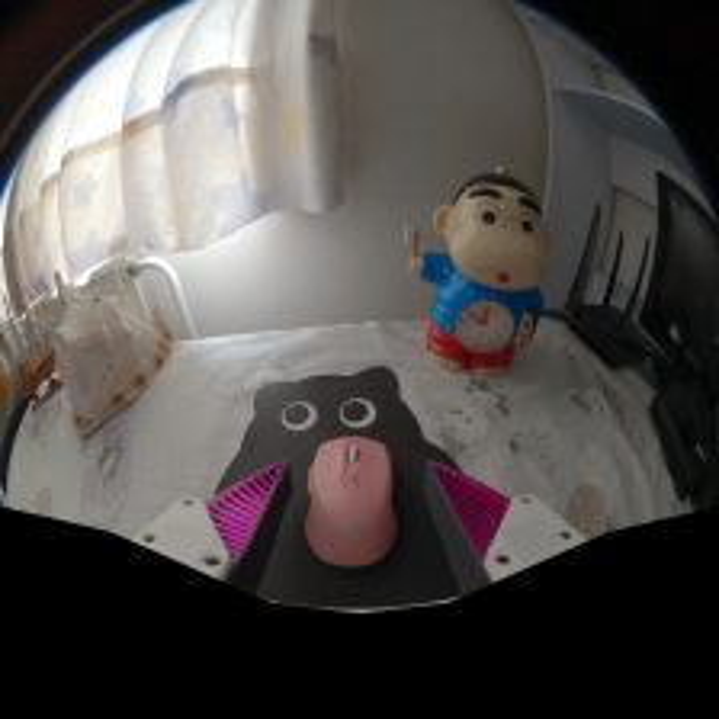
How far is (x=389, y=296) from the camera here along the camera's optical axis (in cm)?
62.3

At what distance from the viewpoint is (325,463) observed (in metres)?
0.199

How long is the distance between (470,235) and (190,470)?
13.13 inches

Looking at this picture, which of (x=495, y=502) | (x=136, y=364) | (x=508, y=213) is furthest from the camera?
(x=136, y=364)

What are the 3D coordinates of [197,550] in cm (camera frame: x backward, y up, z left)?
(-6.1, -6.2, 5.2)

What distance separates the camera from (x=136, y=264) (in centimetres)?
43.0

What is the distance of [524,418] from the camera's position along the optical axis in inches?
10.28

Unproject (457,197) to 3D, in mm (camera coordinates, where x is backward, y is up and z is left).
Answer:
(-242, 165, -100)

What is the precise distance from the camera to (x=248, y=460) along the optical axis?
22.6 cm

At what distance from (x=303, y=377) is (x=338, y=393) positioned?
47 mm

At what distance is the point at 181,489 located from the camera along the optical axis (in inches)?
7.67

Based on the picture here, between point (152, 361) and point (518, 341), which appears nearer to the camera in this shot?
point (518, 341)

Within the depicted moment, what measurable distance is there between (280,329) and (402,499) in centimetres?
53.8

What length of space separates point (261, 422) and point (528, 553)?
25.1 cm

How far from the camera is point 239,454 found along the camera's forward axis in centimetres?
23.1

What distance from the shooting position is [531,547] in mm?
62

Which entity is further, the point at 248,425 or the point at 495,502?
the point at 248,425

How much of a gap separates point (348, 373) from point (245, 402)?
117 millimetres

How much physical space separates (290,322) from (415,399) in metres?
0.446

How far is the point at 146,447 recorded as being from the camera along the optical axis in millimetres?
221

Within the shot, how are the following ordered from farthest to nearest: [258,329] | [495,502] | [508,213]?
[258,329]
[508,213]
[495,502]

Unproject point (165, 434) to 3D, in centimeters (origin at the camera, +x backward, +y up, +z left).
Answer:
(-23.8, -8.2, 20.8)

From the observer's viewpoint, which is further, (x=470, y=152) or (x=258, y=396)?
(x=470, y=152)
